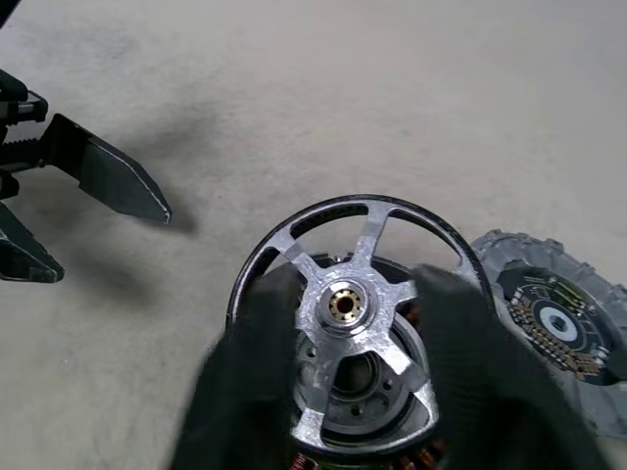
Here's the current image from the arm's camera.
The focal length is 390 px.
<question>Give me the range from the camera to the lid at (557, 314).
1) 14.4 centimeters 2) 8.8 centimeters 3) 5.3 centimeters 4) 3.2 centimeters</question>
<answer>1</answer>
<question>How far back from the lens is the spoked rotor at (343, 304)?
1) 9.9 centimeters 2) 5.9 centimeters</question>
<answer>1</answer>
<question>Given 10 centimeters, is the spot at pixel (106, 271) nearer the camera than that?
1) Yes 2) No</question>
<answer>2</answer>
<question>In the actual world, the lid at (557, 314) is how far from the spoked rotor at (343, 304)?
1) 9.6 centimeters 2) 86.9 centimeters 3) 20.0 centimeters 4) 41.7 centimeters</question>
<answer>1</answer>
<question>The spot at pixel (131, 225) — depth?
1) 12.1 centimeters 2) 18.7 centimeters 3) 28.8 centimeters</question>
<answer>2</answer>
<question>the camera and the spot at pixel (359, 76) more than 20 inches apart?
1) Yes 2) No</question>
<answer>2</answer>
